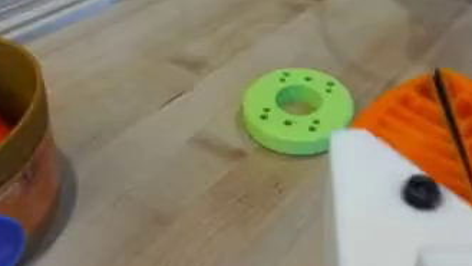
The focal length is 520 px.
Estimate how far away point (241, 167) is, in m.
0.380
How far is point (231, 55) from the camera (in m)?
0.492
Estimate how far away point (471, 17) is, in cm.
57.3
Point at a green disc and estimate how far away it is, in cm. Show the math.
Position in the image: (297, 104)
Edge pixels: (243, 111), (353, 111)
Size in pixels = 353 - 243 = 110 px
Actual size ≈ 8.6 cm
Distance from the camera = focal length · actual size / size in pixels = 520 · 8.6 / 110 = 40.7 cm
